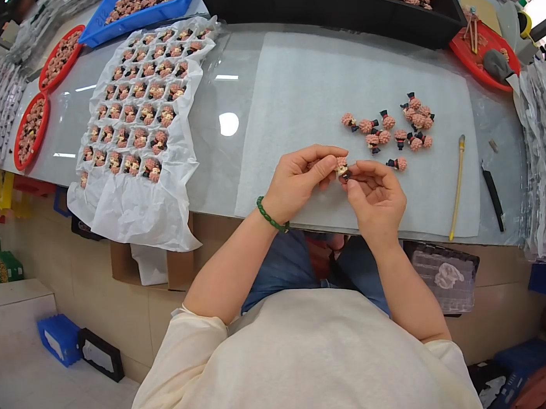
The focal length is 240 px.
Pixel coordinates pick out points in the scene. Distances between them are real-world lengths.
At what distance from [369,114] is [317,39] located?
0.18 m

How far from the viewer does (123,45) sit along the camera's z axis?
0.37m

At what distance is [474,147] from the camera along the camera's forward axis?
29.7cm

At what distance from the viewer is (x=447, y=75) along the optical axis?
31.0cm

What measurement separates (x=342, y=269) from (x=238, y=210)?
0.31 meters

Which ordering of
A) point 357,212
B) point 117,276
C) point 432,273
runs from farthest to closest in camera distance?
point 117,276
point 432,273
point 357,212

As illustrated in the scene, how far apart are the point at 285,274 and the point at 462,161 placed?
1.325 ft

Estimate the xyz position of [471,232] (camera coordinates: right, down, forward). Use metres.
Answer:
(0.322, 0.051, 0.290)

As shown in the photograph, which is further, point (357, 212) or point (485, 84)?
point (485, 84)

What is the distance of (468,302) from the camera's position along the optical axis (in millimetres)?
736

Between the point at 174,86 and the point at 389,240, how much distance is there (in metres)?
0.41

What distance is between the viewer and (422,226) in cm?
30.7

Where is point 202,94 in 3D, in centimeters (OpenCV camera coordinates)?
(-12.5, -18.9, 37.1)

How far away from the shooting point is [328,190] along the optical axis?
1.071ft

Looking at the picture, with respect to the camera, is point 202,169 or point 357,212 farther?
point 202,169

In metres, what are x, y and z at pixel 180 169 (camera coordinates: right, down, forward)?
(-0.139, -0.051, 0.336)

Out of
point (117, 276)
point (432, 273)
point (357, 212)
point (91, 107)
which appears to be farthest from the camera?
point (117, 276)

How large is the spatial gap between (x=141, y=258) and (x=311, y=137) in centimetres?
104.1

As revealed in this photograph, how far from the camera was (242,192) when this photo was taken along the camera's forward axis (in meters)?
0.34

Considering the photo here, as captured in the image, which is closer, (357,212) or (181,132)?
(357,212)

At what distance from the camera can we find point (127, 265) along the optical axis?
1.02m

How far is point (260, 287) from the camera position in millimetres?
484

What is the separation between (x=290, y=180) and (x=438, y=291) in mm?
1012
